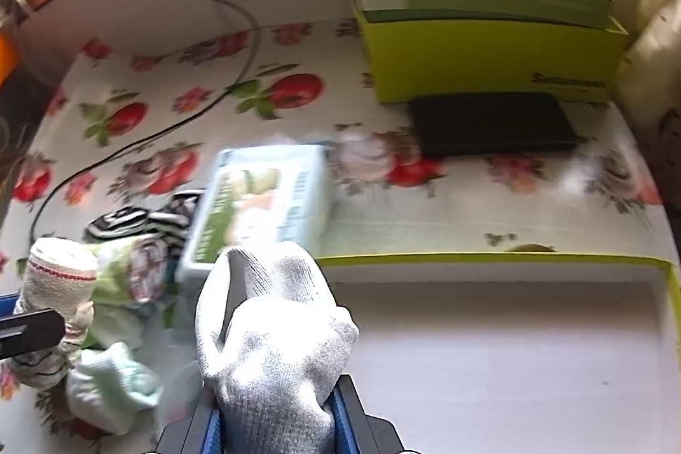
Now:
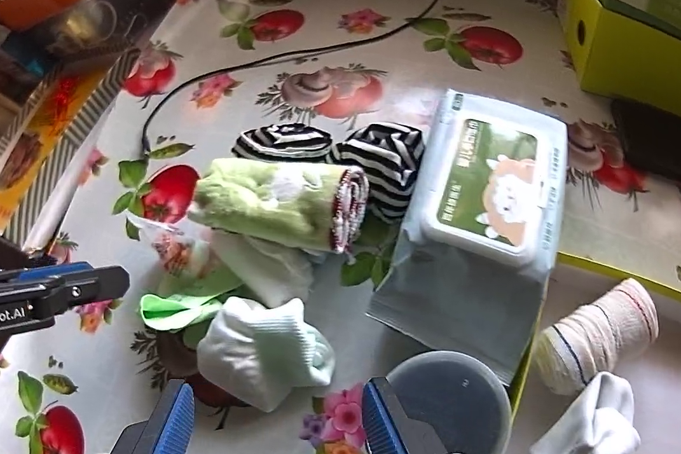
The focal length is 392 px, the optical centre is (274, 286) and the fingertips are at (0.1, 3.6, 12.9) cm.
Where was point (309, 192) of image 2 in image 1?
[113, 262]
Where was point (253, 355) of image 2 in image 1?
[95, 389]
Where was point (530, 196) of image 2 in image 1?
[269, 220]
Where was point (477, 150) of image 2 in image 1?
[230, 196]
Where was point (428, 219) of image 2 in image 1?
[185, 262]
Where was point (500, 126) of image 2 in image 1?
[253, 170]
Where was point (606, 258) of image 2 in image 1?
[396, 249]
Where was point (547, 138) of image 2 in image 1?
[297, 166]
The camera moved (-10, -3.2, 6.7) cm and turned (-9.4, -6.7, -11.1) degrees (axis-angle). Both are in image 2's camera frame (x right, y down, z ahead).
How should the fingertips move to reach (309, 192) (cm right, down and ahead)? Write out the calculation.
In image 1: (113, 262)
Lens distortion: too large to triangulate
Depth ≈ 22.4 cm
Right of the camera = (x − centre x) × depth / focal length = (309 − 274) × 22.4 / 392 = 2.0 cm
Down from the camera = (y − centre y) × depth / focal length = (192 − 286) × 22.4 / 392 = -5.4 cm
From the fingertips = (right, down, depth) − fingertips = (2.0, -5.4, 22.4) − (0.1, 3.6, 12.9) = (1.9, -9.0, 9.5) cm
Between the fingers? no
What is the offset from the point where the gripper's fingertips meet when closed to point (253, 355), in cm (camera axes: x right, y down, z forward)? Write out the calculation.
In image 1: (95, 389)
Lens distortion: too large to triangulate
Depth ≈ 22.6 cm
Right of the camera = (x − centre x) × depth / focal length = (253 − 274) × 22.6 / 392 = -1.2 cm
Down from the camera = (y − centre y) × depth / focal length = (355 − 286) × 22.6 / 392 = 4.0 cm
From the fingertips = (right, down, depth) − fingertips = (-1.2, 4.0, 22.6) − (0.1, 3.6, 12.9) = (-1.3, 0.4, 9.7) cm
Between the fingers? no
